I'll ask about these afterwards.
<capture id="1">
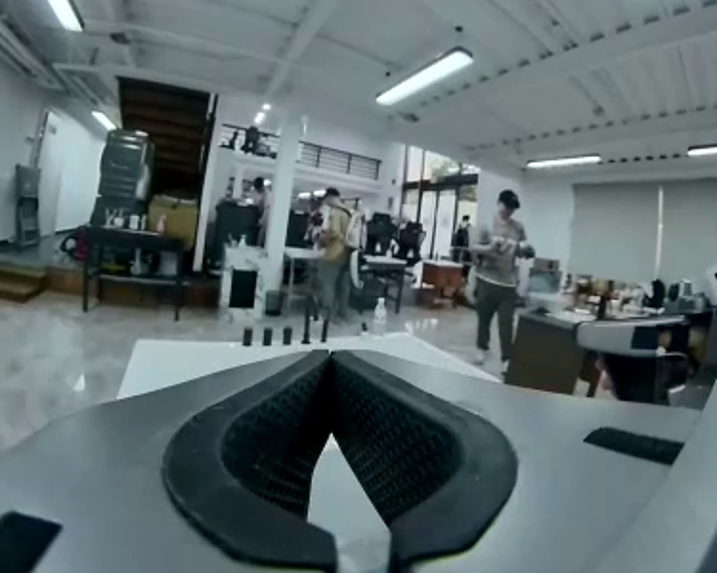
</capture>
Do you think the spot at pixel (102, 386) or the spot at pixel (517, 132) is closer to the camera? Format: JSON {"answer": "spot at pixel (102, 386)"}
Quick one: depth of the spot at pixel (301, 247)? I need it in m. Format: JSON {"answer_m": 3.81}
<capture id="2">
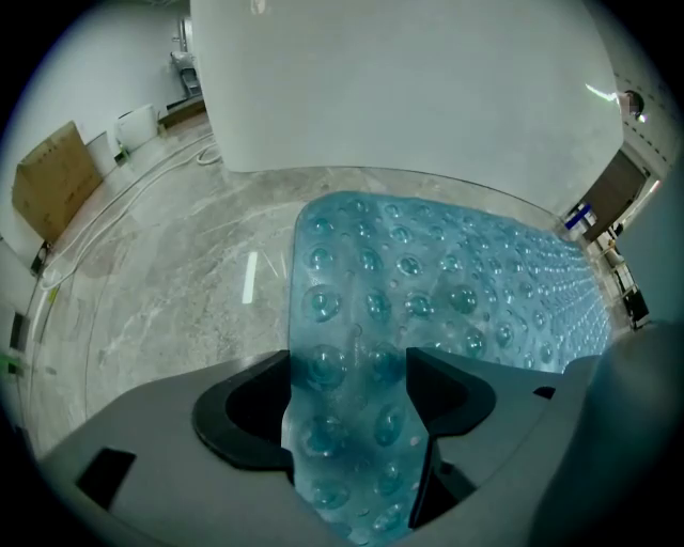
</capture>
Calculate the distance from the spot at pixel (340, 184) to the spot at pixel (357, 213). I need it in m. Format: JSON {"answer_m": 0.09}
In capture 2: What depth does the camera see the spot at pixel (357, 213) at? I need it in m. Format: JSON {"answer_m": 0.16}
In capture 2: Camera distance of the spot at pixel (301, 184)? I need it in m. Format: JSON {"answer_m": 0.20}
